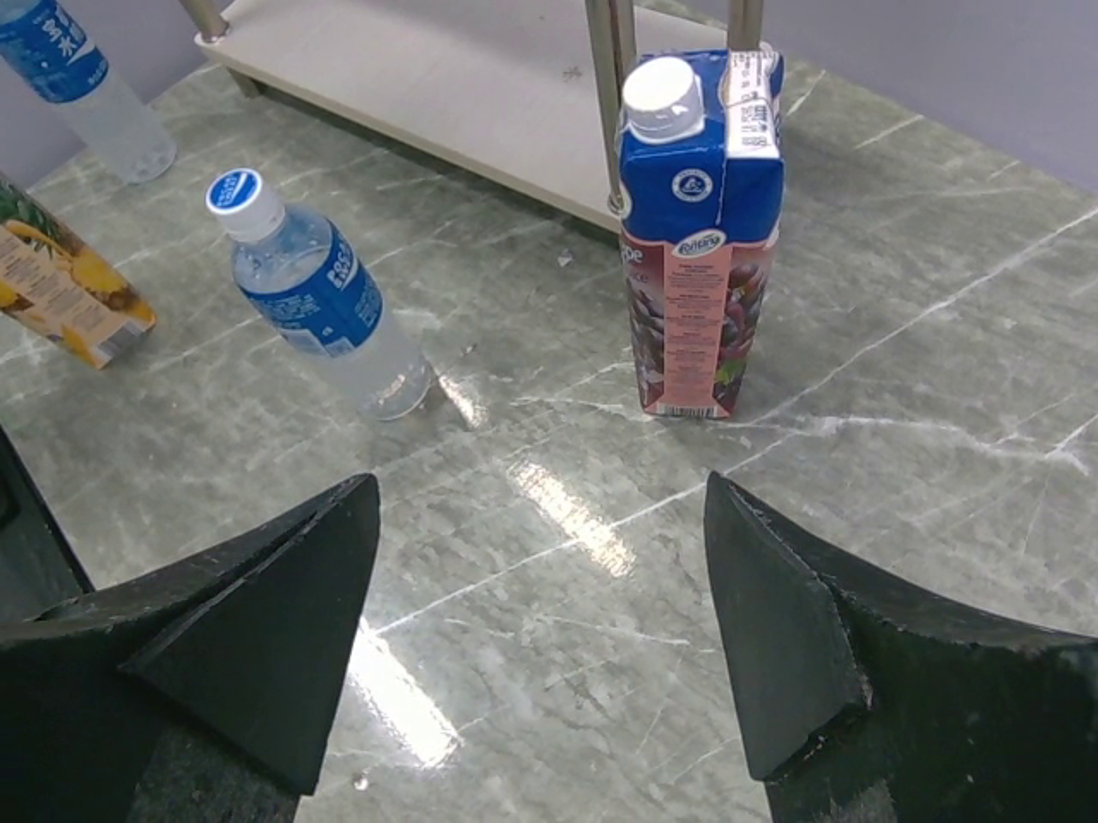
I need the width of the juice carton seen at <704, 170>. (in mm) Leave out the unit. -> 69
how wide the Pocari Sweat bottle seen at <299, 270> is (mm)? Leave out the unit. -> 59
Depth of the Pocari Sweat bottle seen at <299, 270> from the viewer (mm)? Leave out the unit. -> 353
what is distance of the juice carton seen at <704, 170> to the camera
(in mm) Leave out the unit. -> 266
